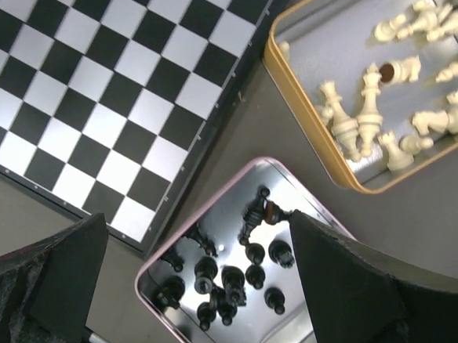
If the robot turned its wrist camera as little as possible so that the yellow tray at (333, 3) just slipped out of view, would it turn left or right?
left
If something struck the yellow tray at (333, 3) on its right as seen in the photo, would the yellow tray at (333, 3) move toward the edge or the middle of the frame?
the middle
